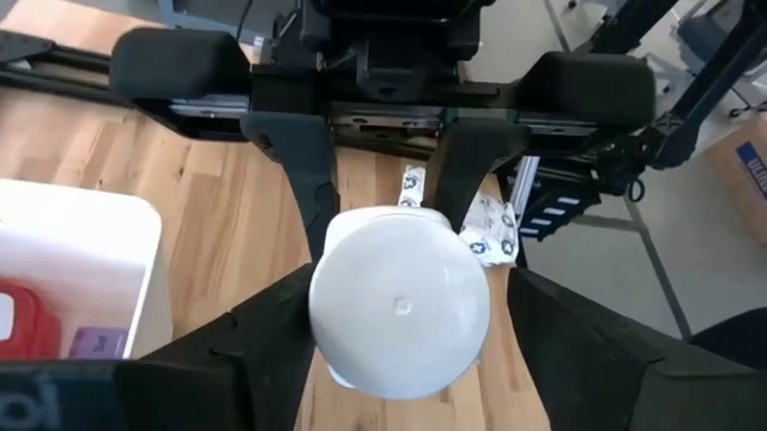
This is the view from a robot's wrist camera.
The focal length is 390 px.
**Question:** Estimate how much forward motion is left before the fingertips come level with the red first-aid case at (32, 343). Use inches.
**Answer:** 6.4 in

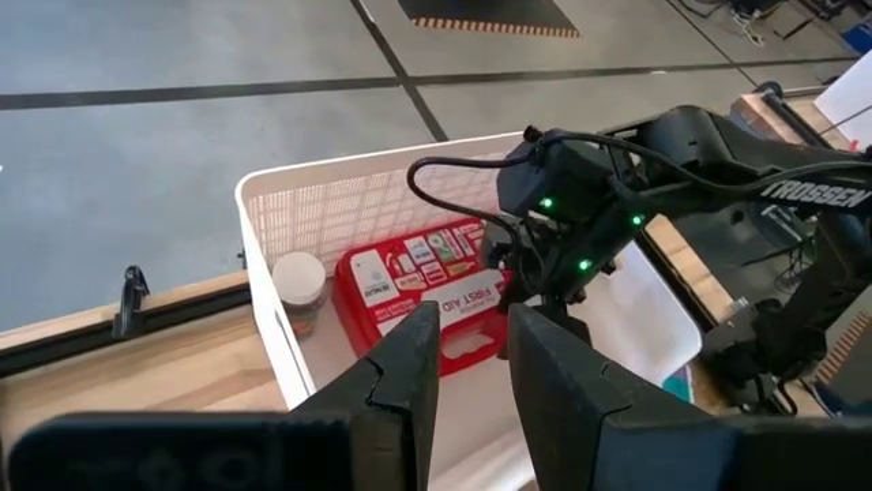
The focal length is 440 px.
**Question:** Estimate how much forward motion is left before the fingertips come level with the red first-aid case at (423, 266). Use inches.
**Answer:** 15.3 in

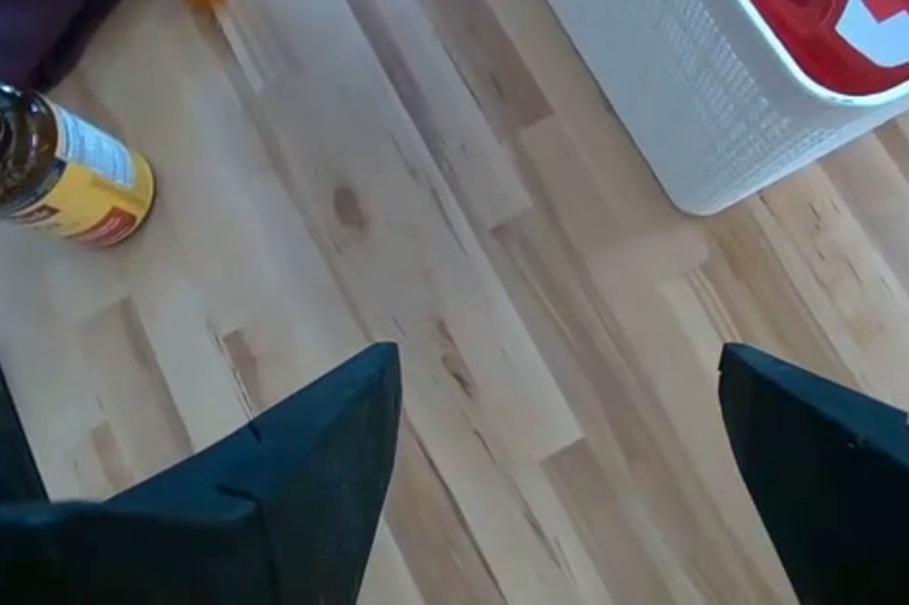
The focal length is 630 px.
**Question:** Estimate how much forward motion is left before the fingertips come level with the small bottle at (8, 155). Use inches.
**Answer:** 8.7 in

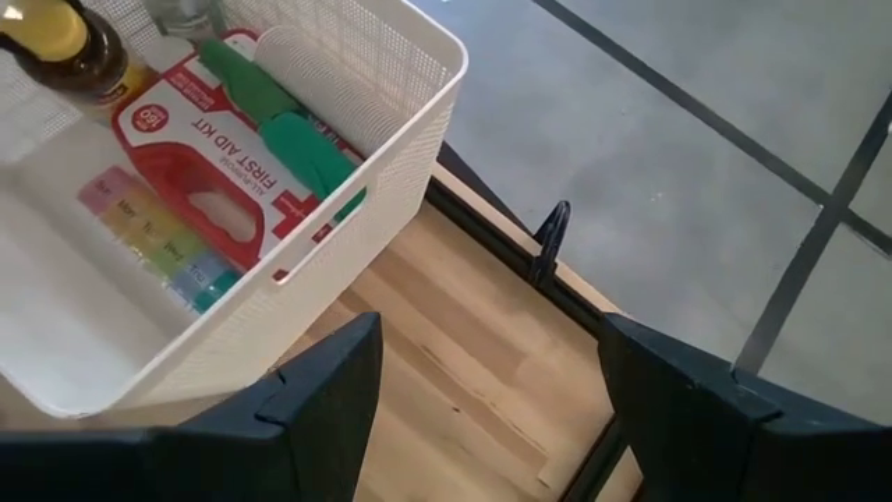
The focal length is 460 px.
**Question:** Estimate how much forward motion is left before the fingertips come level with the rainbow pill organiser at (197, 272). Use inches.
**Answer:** 11.4 in

